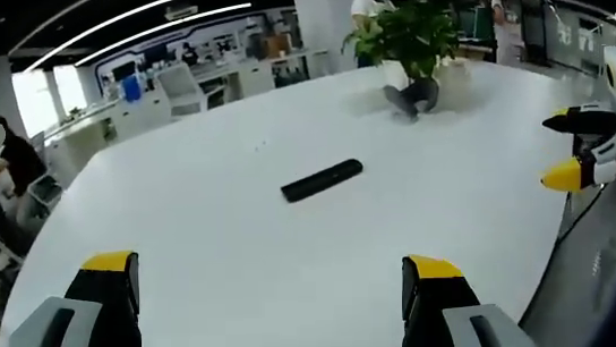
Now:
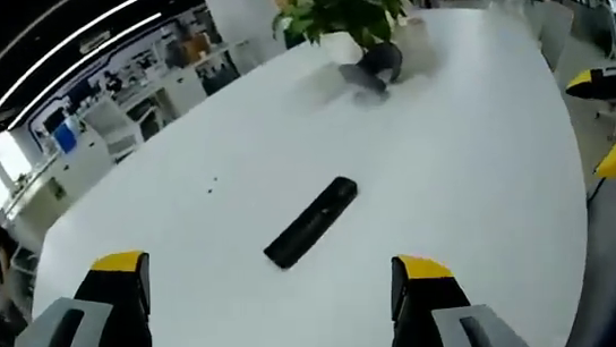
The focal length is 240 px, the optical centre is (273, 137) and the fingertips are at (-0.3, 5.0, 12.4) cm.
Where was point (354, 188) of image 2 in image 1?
[360, 168]
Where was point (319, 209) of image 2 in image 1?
[331, 173]
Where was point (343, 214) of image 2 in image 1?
[346, 181]
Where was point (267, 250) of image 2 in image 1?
[284, 187]
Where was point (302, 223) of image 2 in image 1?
[315, 177]
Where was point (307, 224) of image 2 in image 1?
[318, 178]
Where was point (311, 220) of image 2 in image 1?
[322, 177]
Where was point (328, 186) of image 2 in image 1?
[342, 162]
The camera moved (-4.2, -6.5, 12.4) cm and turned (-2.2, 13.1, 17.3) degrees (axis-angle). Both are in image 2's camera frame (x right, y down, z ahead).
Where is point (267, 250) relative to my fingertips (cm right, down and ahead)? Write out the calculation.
In image 1: (284, 187)
Lens distortion: too large to triangulate
Estimated depth ≈ 27.9 cm
Right of the camera ≈ -0.7 cm
Down from the camera ≈ 14.2 cm
From the fingertips = (right, down, depth) - fingertips = (-0.7, 14.2, 27.9) - (-0.3, 5.0, 12.4) = (-0.4, 9.2, 15.5) cm
Would closing now pinch that exact spot? no
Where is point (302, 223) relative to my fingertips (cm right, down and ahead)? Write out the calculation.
In image 1: (315, 177)
Lens distortion: small
Corrected for the turn = (315, 177) rotated by (2.2, -13.1, -17.3) degrees = (269, 161)
Parallax in y = 161 - 223 = -62 px
Pixels from centre = 161 - 137 = 24 px
Depth = (focal length × move down - pixels from centre × move ahead) / parallax = (240 × (-6.5) - 24 × 12.4) / (-62) = (-1560 - 297.6) / (-62) = -1857.6 / (-62) = 30.0 cm
Right of the camera ≈ 3.8 cm
Down from the camera ≈ 11.4 cm
From the fingertips = (right, down, depth) - fingertips = (3.8, 11.4, 30.0) - (-0.3, 5.0, 12.4) = (4.1, 6.4, 17.6) cm
Would closing now pinch that exact spot? no
